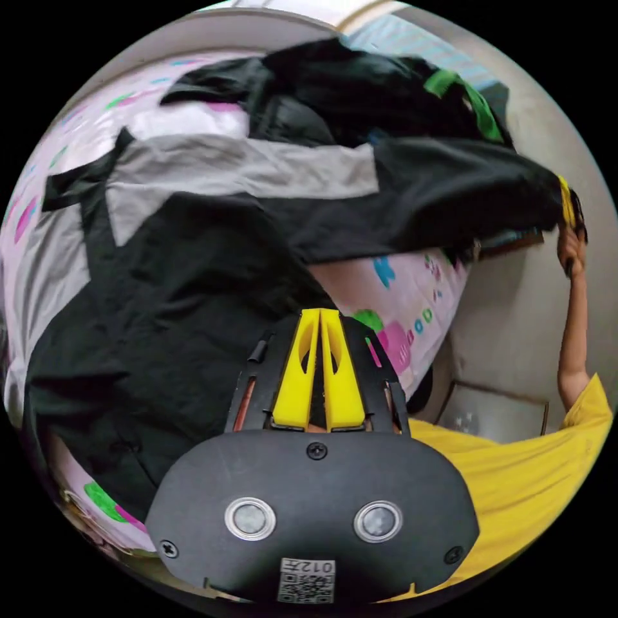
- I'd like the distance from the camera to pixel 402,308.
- 0.433 m
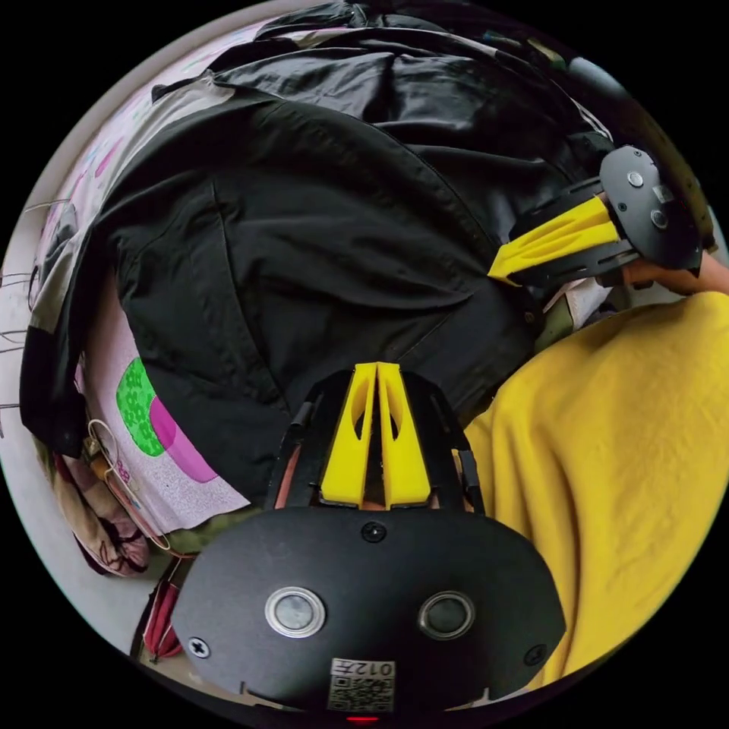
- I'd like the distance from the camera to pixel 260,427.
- 0.180 m
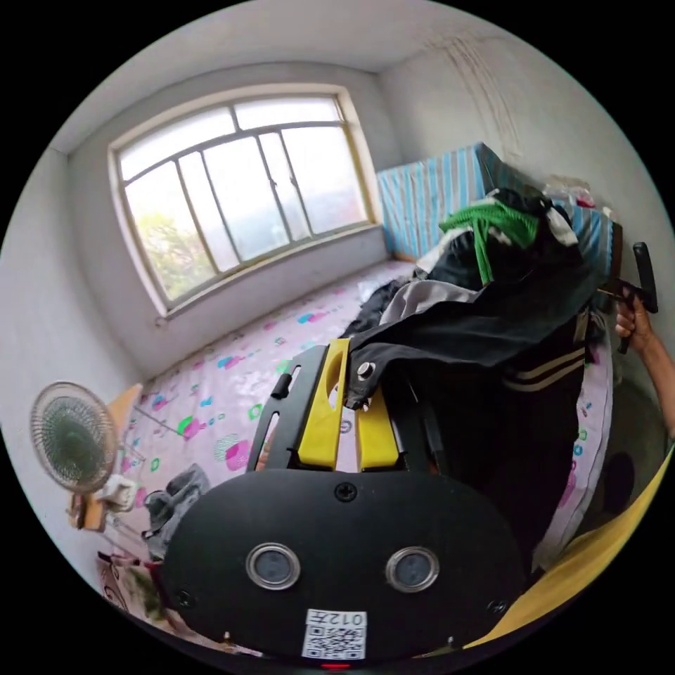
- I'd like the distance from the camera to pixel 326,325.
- 1.326 m
